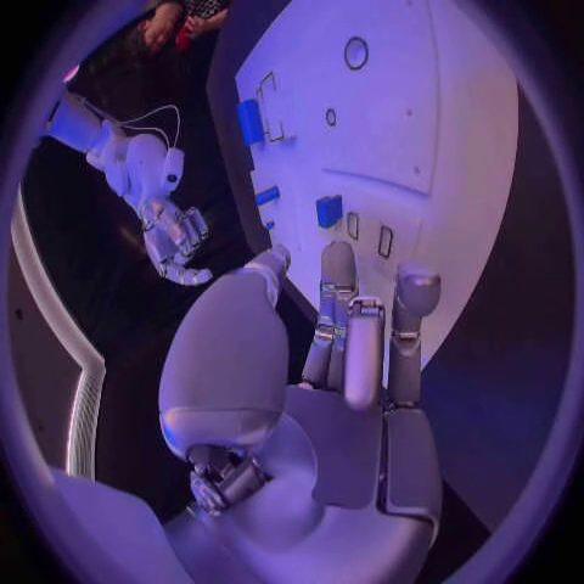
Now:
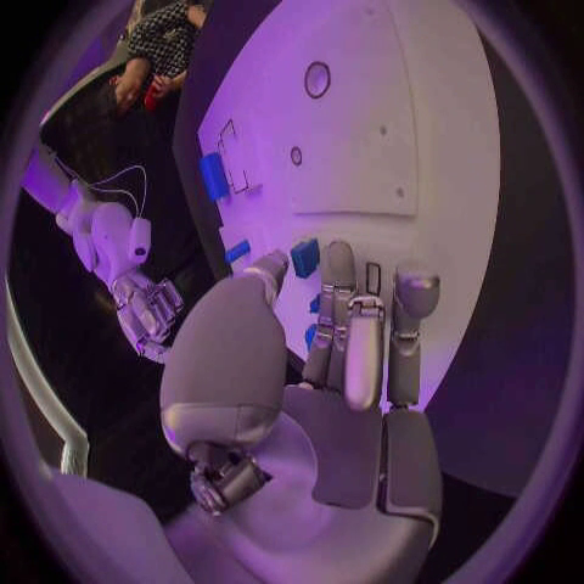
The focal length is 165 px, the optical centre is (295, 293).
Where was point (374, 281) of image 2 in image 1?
[385, 245]
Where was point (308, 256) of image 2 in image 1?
[331, 209]
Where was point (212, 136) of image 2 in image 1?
[250, 84]
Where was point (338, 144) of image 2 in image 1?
[369, 115]
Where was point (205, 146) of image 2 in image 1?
[242, 92]
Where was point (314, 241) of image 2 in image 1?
[338, 197]
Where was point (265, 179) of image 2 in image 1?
[300, 133]
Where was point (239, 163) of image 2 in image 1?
[276, 114]
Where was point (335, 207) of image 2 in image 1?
[359, 170]
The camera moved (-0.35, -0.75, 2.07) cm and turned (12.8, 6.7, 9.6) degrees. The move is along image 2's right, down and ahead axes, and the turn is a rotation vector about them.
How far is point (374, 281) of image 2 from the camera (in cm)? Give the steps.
Match in image 1: (385, 245)
Lens distortion: too large to triangulate
Depth ~ 12.2 cm
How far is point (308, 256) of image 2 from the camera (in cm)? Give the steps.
Match in image 1: (331, 209)
Lens distortion: too large to triangulate
Depth ~ 13.5 cm
